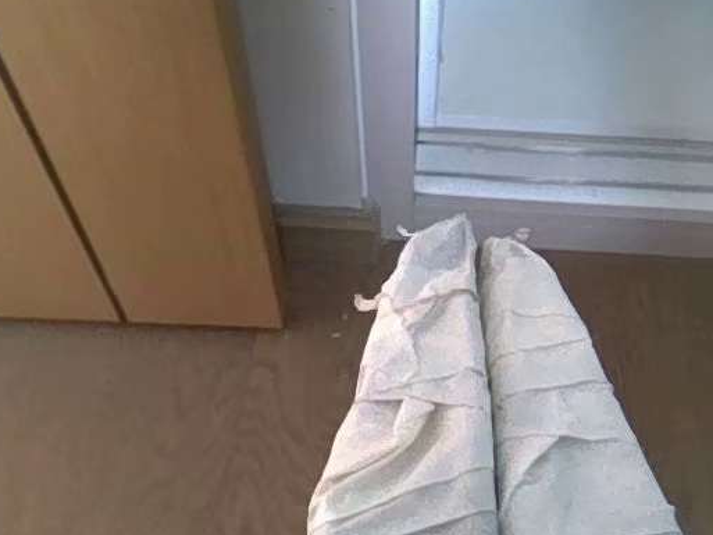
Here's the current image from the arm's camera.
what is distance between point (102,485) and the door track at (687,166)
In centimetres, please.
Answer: 62.6 centimetres
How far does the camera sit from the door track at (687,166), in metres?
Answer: 0.883 metres
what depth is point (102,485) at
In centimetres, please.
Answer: 78.3 centimetres
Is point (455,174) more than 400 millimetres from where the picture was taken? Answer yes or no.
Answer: yes
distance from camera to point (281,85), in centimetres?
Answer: 75.7 centimetres
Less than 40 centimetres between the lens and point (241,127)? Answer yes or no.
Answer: no
